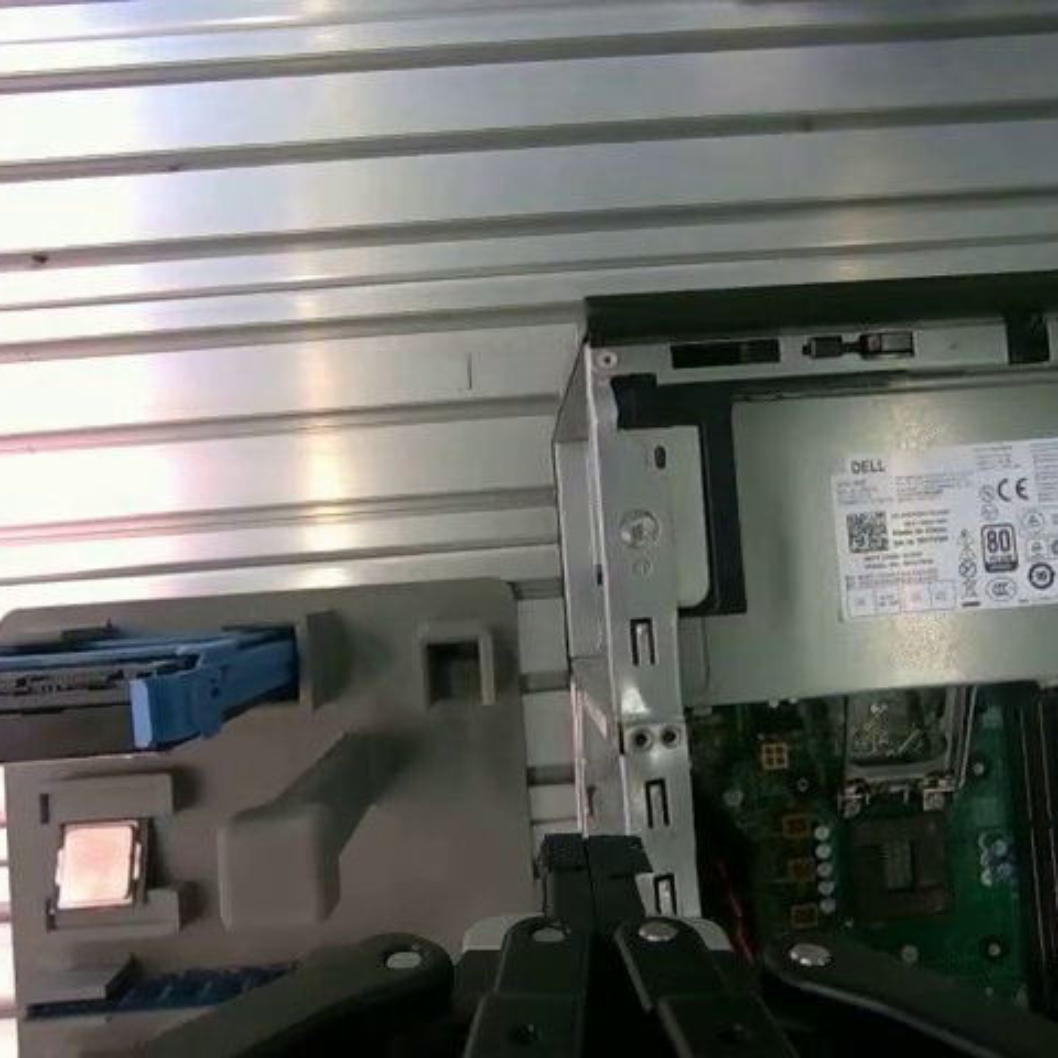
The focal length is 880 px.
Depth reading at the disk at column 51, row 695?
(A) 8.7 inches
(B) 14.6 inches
(A) 8.7 inches
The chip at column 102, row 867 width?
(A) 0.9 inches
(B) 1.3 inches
(B) 1.3 inches
